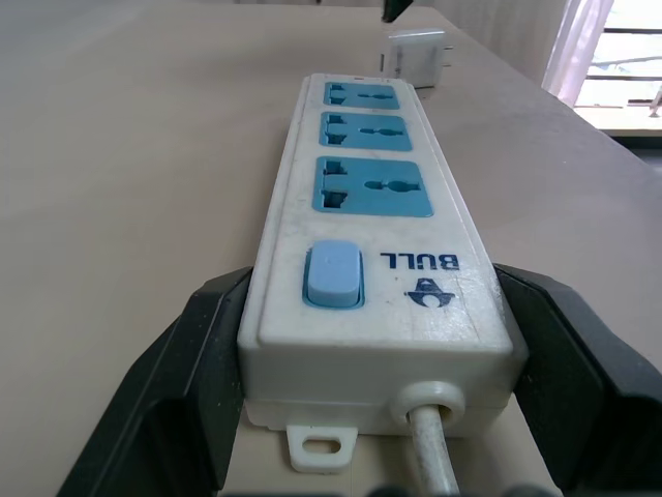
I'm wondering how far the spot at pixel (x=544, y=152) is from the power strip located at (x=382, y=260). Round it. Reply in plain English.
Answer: It comes to 18 centimeters.
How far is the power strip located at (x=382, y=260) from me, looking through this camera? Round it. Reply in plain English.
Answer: 10 centimeters or so.
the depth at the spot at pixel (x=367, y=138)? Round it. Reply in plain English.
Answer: It's 15 centimeters away.
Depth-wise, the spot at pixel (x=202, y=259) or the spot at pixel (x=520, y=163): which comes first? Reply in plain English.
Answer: The spot at pixel (x=202, y=259) is the nearer one.
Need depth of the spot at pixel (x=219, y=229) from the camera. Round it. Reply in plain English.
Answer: 16 centimeters from the camera.
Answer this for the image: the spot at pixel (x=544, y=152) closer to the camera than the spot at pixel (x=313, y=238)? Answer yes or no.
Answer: No.
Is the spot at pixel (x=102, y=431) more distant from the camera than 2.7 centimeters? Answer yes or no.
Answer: Yes.
